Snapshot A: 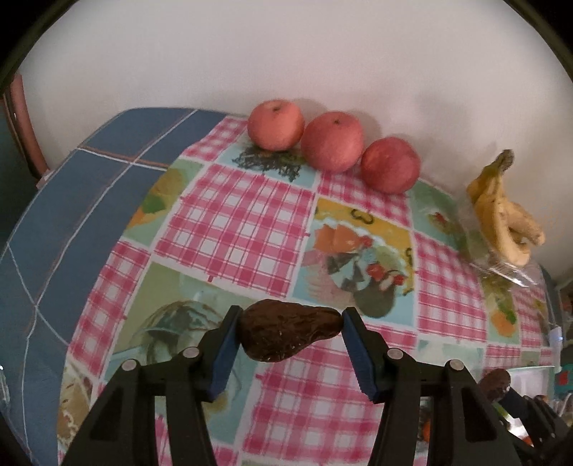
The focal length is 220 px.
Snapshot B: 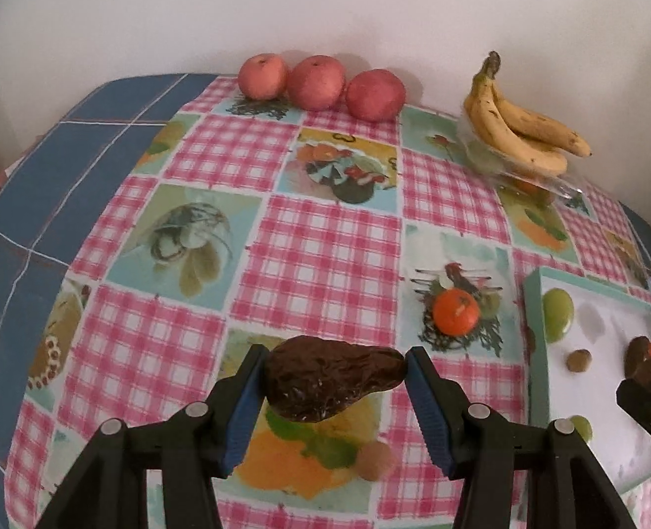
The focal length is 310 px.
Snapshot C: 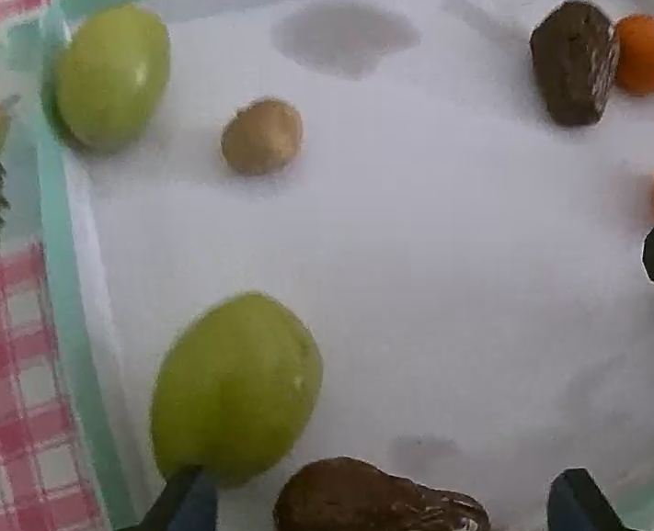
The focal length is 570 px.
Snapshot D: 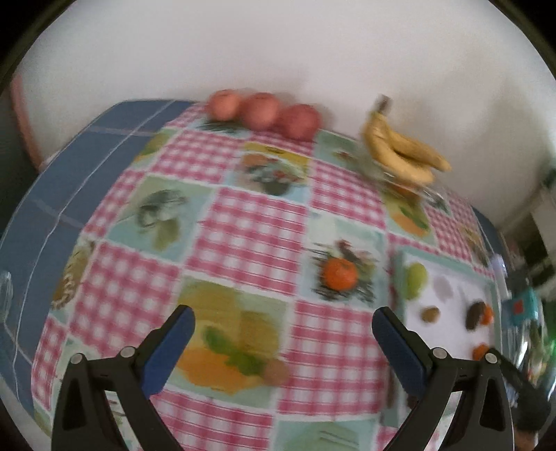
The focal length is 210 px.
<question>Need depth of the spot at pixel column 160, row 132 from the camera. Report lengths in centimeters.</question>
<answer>Measured from the camera, the spot at pixel column 160, row 132 is 31.0 centimeters away.</answer>
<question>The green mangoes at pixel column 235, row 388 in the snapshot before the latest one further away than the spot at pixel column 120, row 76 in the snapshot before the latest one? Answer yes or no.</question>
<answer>No.</answer>
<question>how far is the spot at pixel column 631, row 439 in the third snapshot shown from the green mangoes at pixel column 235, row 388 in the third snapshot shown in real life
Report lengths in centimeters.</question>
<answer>The segment joining the green mangoes at pixel column 235, row 388 in the third snapshot shown and the spot at pixel column 631, row 439 in the third snapshot shown has a length of 12.7 centimeters.</answer>
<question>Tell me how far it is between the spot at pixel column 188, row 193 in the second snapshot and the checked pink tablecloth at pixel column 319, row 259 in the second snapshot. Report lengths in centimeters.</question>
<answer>The segment joining the spot at pixel column 188, row 193 in the second snapshot and the checked pink tablecloth at pixel column 319, row 259 in the second snapshot has a length of 14.4 centimeters.</answer>
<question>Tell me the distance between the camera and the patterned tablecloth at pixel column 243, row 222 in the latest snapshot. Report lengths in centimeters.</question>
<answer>The patterned tablecloth at pixel column 243, row 222 in the latest snapshot appears at a camera distance of 25.4 centimeters.</answer>
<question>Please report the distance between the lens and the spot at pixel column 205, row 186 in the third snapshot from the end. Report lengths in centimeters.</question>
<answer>The camera sees the spot at pixel column 205, row 186 in the third snapshot from the end at a depth of 27.2 centimeters.</answer>
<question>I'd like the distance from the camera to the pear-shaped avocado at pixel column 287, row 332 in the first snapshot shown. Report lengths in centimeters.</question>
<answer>The pear-shaped avocado at pixel column 287, row 332 in the first snapshot shown sits 9.2 centimeters from the camera.</answer>
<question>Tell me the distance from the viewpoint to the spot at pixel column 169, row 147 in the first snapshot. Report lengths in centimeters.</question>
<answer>In camera coordinates, the spot at pixel column 169, row 147 in the first snapshot has a depth of 24.1 centimeters.</answer>
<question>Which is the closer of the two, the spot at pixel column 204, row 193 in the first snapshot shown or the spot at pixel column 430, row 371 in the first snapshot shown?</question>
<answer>The spot at pixel column 204, row 193 in the first snapshot shown and the spot at pixel column 430, row 371 in the first snapshot shown differ in depth, and the closer of them is the spot at pixel column 430, row 371 in the first snapshot shown.</answer>
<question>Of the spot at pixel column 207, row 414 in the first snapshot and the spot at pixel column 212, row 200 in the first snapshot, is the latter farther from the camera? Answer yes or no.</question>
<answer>Yes.</answer>
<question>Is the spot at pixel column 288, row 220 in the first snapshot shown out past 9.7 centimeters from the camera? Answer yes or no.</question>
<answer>Yes.</answer>
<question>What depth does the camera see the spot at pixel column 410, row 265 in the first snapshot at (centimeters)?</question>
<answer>In camera coordinates, the spot at pixel column 410, row 265 in the first snapshot has a depth of 20.2 centimeters.</answer>
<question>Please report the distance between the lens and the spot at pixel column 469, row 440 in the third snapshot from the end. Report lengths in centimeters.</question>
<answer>Measured from the camera, the spot at pixel column 469, row 440 in the third snapshot from the end is 6.0 centimeters away.</answer>
